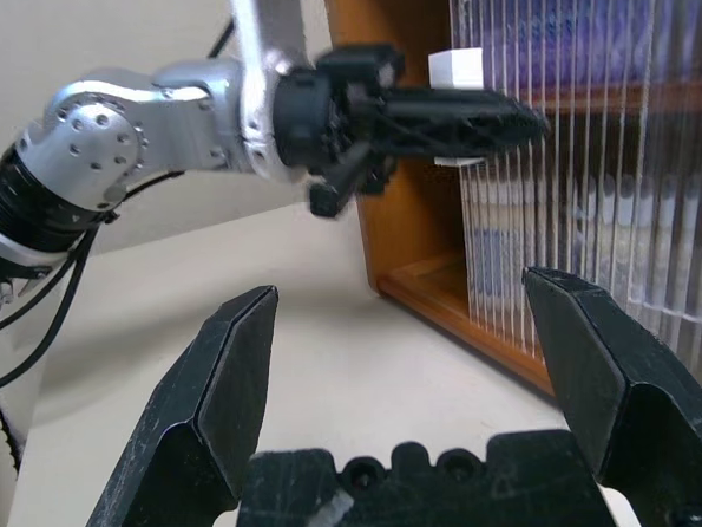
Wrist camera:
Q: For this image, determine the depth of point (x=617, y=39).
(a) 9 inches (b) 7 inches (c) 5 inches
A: b
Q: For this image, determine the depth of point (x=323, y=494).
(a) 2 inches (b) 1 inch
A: a
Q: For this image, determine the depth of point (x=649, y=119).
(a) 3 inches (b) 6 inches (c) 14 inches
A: b
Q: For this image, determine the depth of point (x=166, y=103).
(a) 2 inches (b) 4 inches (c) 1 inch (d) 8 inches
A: d
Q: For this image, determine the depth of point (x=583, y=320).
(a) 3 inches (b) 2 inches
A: a
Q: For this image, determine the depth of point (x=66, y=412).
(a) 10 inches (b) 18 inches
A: a
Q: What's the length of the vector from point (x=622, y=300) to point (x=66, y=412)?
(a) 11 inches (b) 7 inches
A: a
